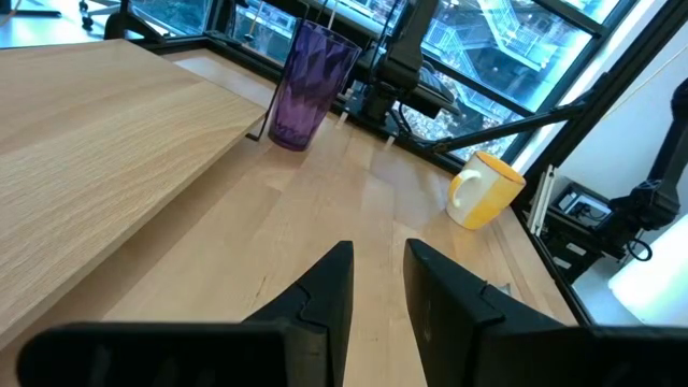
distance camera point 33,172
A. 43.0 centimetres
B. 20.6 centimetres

B

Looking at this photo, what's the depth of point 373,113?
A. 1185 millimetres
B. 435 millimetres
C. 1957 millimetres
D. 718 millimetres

D

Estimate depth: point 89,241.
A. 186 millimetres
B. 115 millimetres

A

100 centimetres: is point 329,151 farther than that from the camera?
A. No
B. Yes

A

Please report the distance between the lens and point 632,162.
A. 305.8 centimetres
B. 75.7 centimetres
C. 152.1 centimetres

A

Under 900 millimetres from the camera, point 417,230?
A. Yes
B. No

A

